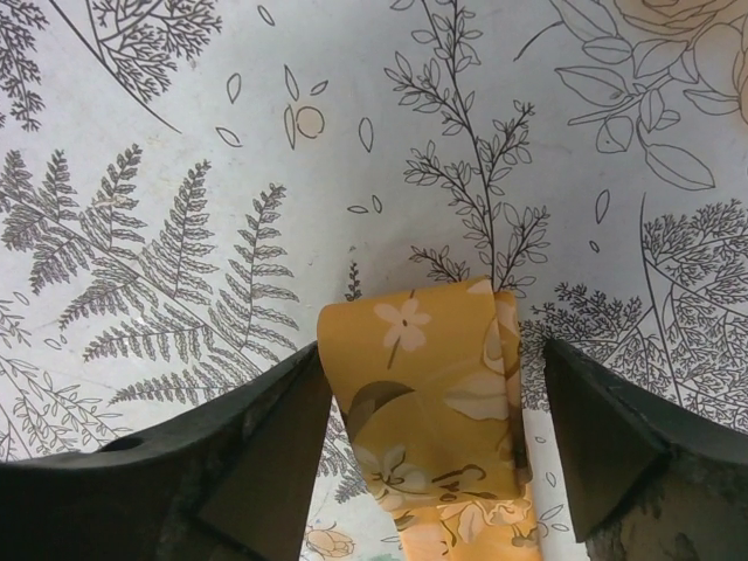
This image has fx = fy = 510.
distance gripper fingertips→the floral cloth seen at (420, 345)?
3.6 cm

